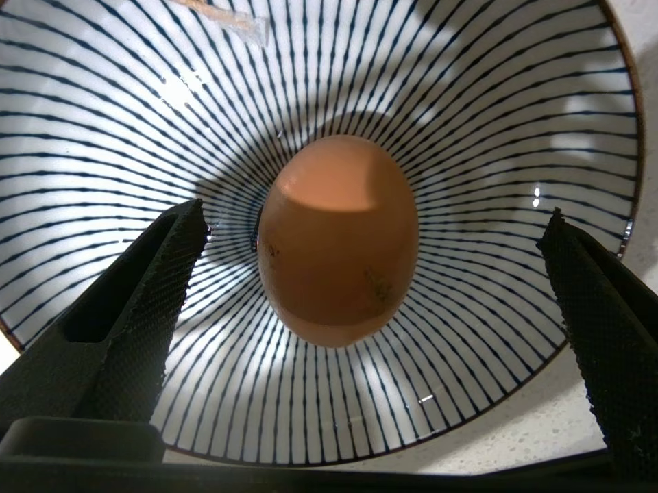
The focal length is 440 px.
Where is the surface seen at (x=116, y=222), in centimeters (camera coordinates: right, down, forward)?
(-6.6, -0.7, 13.5)

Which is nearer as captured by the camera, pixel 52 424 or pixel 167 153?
pixel 52 424

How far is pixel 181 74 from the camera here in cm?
12.0

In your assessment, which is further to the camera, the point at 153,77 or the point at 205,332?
the point at 205,332

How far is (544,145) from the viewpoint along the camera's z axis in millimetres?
139

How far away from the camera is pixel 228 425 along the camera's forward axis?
16.3cm

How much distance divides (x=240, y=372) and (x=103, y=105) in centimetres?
10.3

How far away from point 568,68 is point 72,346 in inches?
5.59

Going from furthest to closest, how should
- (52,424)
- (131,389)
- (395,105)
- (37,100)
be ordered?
(395,105) → (37,100) → (131,389) → (52,424)

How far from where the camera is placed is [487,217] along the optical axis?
0.505ft

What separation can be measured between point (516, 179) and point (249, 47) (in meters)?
0.094

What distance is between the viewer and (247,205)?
0.476 ft

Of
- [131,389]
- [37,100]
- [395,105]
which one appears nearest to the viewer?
[131,389]

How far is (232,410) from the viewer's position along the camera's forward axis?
0.542 ft

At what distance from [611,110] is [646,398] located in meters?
0.090

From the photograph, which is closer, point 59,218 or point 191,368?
point 59,218

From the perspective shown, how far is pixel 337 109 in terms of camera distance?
13.4cm

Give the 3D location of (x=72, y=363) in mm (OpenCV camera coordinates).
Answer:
(-43, 20, 74)

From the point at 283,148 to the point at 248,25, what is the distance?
0.118 ft

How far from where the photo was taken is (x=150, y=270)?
3.78 inches

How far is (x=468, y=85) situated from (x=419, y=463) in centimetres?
18.5

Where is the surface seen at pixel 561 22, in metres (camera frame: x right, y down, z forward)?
(0.064, -0.062, 0.120)

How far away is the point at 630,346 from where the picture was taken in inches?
3.33
